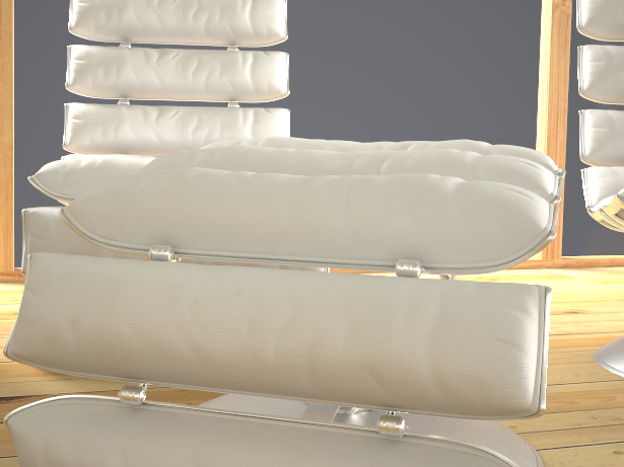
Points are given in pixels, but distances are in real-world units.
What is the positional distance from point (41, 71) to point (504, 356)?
7.08 ft

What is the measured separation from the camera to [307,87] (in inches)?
115

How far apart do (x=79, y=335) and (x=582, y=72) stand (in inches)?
59.2

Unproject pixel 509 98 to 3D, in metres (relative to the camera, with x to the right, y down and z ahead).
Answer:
(0.69, -0.47, 3.15)

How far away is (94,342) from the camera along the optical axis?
0.92 metres

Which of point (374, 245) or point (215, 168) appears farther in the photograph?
point (215, 168)

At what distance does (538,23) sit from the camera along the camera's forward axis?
10.4ft

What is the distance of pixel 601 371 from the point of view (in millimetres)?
1762

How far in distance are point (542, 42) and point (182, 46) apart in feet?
4.21

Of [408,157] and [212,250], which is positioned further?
[408,157]

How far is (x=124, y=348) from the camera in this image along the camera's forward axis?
910 millimetres

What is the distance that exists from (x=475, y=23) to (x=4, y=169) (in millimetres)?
1626

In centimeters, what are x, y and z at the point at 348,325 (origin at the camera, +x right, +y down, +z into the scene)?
(3, 9, 85)

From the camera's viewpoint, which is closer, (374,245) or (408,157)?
(374,245)

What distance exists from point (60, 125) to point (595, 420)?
183cm

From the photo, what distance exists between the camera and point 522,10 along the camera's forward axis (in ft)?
10.3

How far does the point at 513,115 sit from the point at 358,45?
0.63 metres

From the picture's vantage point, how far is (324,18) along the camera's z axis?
2907mm

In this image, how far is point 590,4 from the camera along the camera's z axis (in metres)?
2.08

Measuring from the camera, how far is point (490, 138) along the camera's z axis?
3.14 m

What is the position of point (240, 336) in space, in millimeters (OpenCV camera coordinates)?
(-69, 100, 876)

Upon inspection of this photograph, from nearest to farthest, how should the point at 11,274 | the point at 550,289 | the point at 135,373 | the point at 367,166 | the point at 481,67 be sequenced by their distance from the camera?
the point at 550,289 → the point at 135,373 → the point at 367,166 → the point at 11,274 → the point at 481,67

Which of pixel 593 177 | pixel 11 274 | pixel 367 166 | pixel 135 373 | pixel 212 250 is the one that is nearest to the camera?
pixel 135 373
